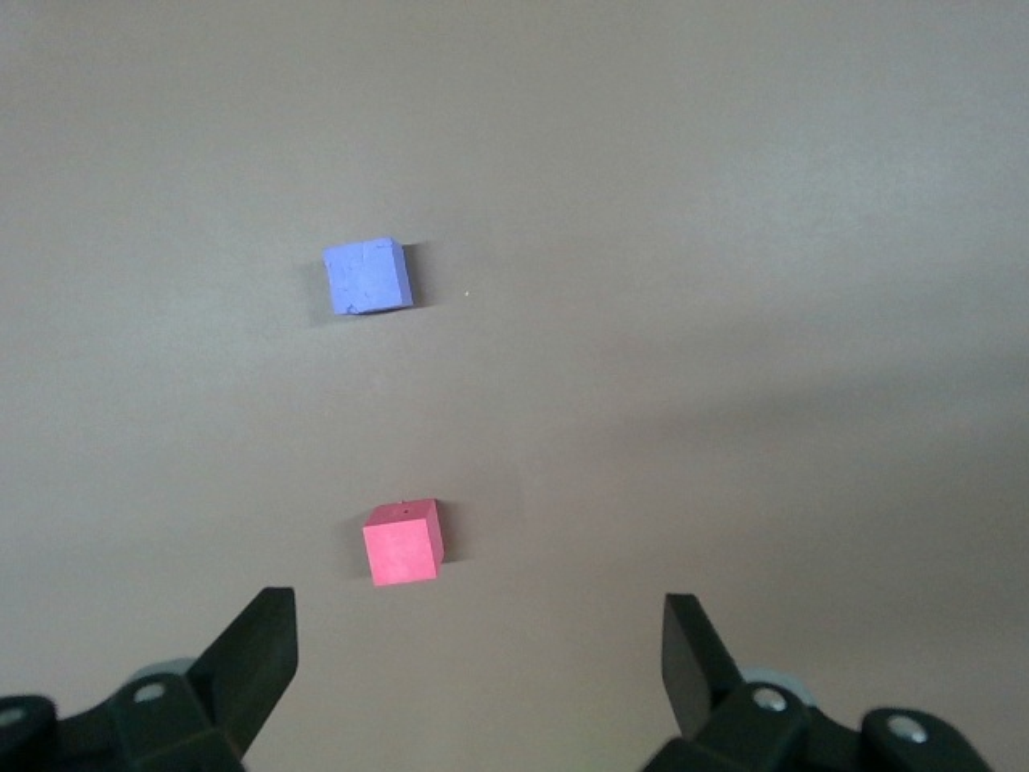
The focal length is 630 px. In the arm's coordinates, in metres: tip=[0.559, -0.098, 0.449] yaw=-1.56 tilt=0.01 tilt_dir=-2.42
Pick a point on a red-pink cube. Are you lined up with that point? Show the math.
Red-pink cube: at (402, 531)
Spot straight below the gripper: (508, 413)
Error right in the image ~ -0.098 m
Error up in the image ~ -0.102 m
Image right, in the arm's axes = (cos(yaw), sin(yaw)) = (cos(-1.56), sin(-1.56)) = (0.011, -1.000)
Image up, in the arm's axes = (-sin(yaw), cos(yaw)) = (1.000, 0.011)
Move = error right * image right + error up * image up = -0.098 * (0.011, -1.000) + (-0.102) * (1.000, 0.011) = (-0.103, 0.097) m
Target = tip + move = (0.559, -0.098) + (-0.103, 0.097) = (0.456, -0.001) m
Distance to move = sqrt((-0.103)**2 + 0.097**2) = 0.141 m
Lined up (within 0.02 m)? 0.141 >= 0.02, so no
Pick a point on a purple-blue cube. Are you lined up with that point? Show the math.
Purple-blue cube: at (370, 282)
Spot straight below the gripper: (508, 413)
Error right in the image ~ -0.117 m
Error up in the image ~ 0.125 m
Image right, in the arm's axes = (cos(yaw), sin(yaw)) = (cos(-1.56), sin(-1.56)) = (0.011, -1.000)
Image up, in the arm's axes = (-sin(yaw), cos(yaw)) = (1.000, 0.011)
Move = error right * image right + error up * image up = -0.117 * (0.011, -1.000) + 0.125 * (1.000, 0.011) = (0.124, 0.118) m
Target = tip + move = (0.559, -0.098) + (0.124, 0.118) = (0.683, 0.020) m
Distance to move = sqrt(0.124**2 + 0.118**2) = 0.171 m
Lined up (within 0.02 m)? 0.171 >= 0.02, so no
